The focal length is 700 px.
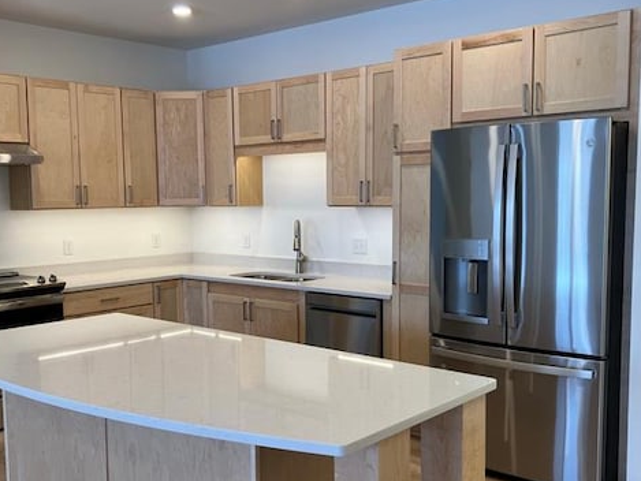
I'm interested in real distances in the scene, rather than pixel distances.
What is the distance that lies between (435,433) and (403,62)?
8.12 feet

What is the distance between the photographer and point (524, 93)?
3.53 m

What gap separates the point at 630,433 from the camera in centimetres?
325

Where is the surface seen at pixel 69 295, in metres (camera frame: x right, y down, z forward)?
(-1.65, 0.36, 4.55)

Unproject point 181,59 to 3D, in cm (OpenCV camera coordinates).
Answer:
(-118, -153, 595)

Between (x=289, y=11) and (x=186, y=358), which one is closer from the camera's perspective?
(x=186, y=358)

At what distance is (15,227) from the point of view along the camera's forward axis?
4.88 metres

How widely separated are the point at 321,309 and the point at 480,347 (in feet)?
3.68

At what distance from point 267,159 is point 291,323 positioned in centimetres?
147

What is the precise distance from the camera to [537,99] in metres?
3.50

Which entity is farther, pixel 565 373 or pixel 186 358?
pixel 565 373

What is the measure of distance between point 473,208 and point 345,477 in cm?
204

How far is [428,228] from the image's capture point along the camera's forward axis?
3912 millimetres

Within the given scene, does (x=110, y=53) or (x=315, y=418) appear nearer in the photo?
(x=315, y=418)

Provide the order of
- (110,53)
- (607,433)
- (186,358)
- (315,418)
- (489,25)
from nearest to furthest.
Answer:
(315,418) < (186,358) < (607,433) < (489,25) < (110,53)

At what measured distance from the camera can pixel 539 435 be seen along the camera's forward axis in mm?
3401

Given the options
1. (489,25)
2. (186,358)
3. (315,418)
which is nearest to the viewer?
(315,418)

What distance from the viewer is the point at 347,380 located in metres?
2.17

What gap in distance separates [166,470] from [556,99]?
248 cm

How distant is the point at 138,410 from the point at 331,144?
9.71ft

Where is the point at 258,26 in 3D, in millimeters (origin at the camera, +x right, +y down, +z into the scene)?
(-448, -1550, 5142)

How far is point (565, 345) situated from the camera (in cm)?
330

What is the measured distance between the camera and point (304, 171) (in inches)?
203
